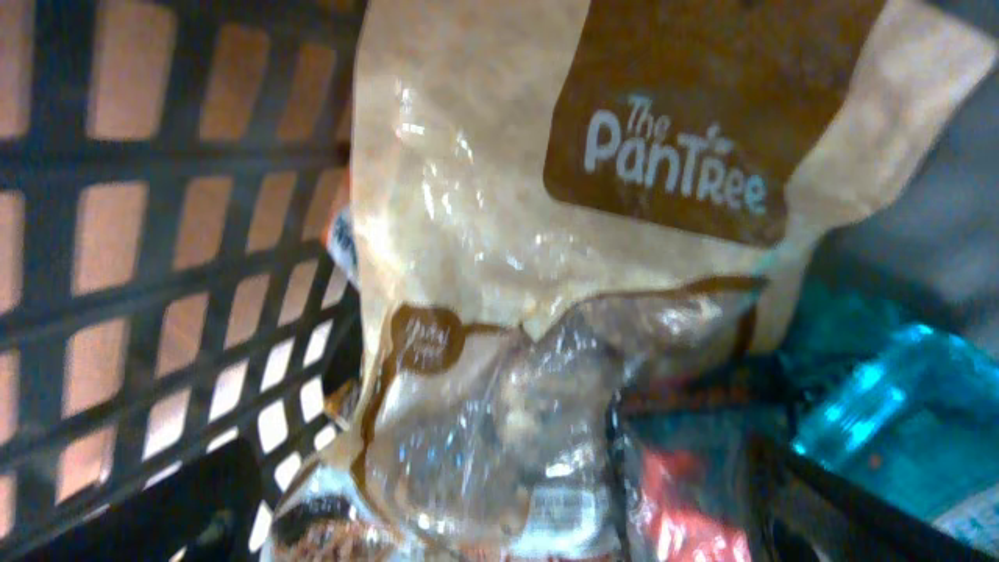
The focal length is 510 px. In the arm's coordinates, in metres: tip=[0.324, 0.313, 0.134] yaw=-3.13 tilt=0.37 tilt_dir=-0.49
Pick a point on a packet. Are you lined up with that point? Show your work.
Packet: pixel (618, 150)
Spot straight below the gripper: (559, 350)
Error right in the picture ≈ 0.014 m
Error up in the picture ≈ 0.056 m
Picture right, in the arm's axes = (cos(yaw), sin(yaw)) = (cos(-3.13), sin(-3.13)) = (-1.000, -0.012)
Picture up, in the arm's axes = (-sin(yaw), cos(yaw)) = (0.012, -1.000)
Move = error right * picture right + error up * picture up = 0.014 * (-1.000, -0.012) + 0.056 * (0.012, -1.000) = (-0.013, -0.056) m
Target = tip + move = (0.324, 0.313) + (-0.013, -0.056) = (0.311, 0.257) m
Distance to move = sqrt((-0.013)^2 + (-0.056)^2) = 0.057 m
Lined up (within 0.02 m)? 0.057 >= 0.02, so no
